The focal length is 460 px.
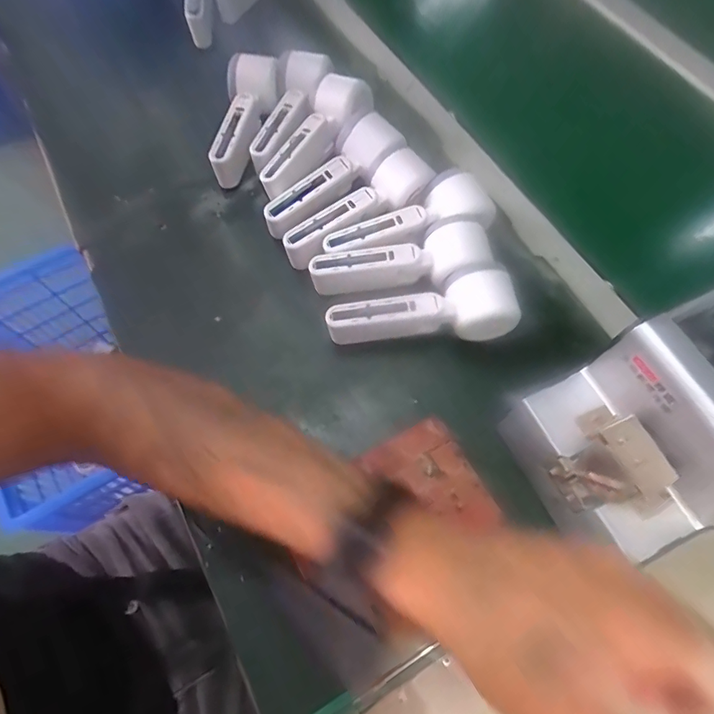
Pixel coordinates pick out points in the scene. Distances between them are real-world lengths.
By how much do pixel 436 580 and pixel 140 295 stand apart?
414 mm

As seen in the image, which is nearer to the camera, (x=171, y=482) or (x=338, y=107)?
(x=171, y=482)

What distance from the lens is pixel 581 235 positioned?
0.717m

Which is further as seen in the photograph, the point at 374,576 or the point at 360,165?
the point at 360,165

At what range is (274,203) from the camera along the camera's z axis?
44.6 cm

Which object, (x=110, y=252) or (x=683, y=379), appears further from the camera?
(x=110, y=252)

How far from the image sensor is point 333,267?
1.369ft

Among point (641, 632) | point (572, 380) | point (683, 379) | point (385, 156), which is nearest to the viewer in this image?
point (641, 632)

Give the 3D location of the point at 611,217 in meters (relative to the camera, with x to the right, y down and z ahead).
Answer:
(0.390, -0.214, 0.703)

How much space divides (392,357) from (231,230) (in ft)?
0.723

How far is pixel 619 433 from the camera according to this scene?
290 millimetres

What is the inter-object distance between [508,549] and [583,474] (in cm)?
10.9

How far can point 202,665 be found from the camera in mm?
416

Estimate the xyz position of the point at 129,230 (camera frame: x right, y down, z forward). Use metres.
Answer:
(-0.233, -0.129, 0.469)

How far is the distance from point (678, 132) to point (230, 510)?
75.6 cm

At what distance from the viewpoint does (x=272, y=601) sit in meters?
0.332

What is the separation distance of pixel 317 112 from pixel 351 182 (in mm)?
80

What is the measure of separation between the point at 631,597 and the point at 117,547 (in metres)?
0.462

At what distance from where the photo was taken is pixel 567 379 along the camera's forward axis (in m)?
0.337

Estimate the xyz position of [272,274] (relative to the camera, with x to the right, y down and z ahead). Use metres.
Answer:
(-0.086, -0.084, 0.465)

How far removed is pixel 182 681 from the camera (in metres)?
0.402

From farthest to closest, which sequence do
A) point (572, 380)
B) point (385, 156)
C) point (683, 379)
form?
1. point (385, 156)
2. point (572, 380)
3. point (683, 379)

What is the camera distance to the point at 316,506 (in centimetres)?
25.9
